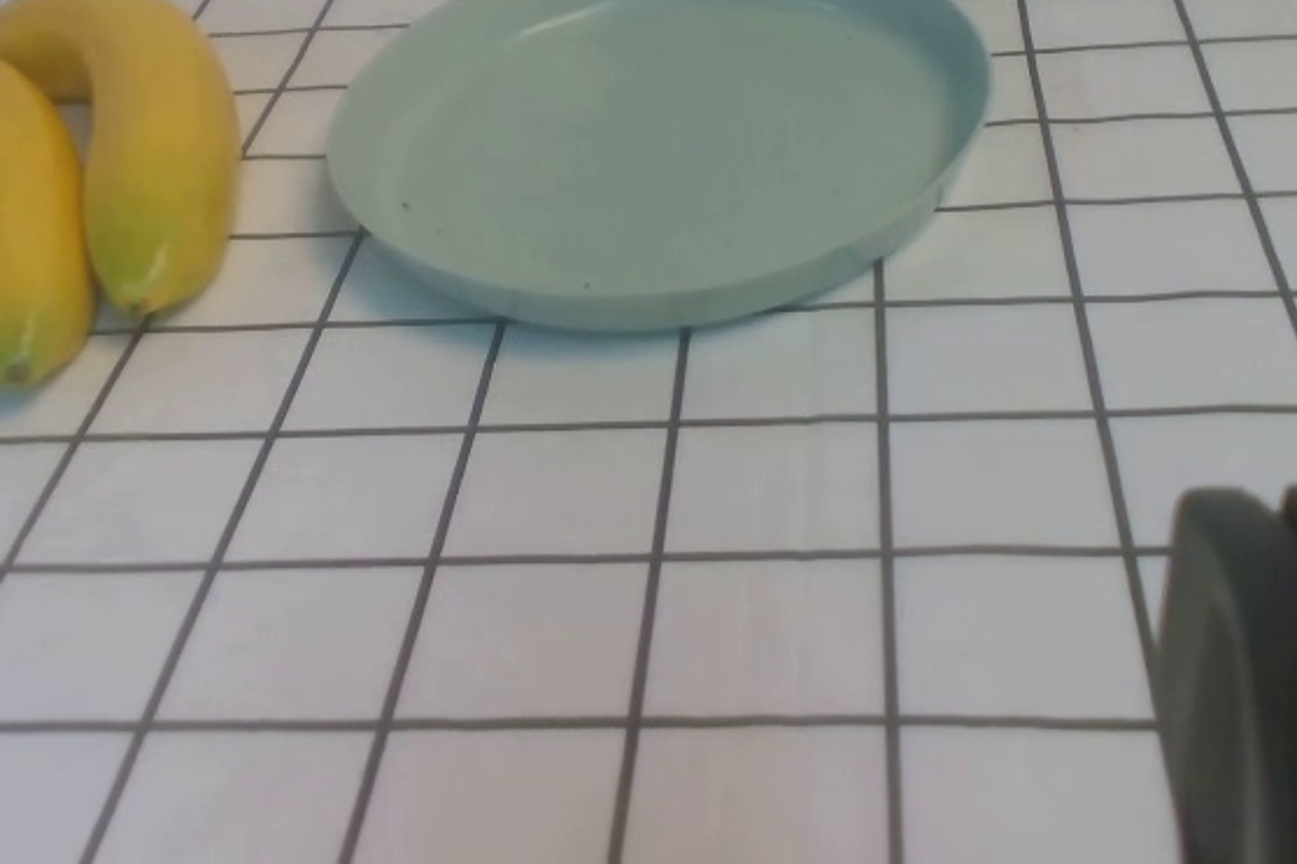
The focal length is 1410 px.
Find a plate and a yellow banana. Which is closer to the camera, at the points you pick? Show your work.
Plate: at (664, 131), depth ~ 41.9 cm
Yellow banana: at (43, 259), depth ~ 34.0 cm
Comparison: 34.0 < 41.9
Closer to the camera: yellow banana
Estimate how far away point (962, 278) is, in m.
0.36
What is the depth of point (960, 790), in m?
0.25
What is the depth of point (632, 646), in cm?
28.2
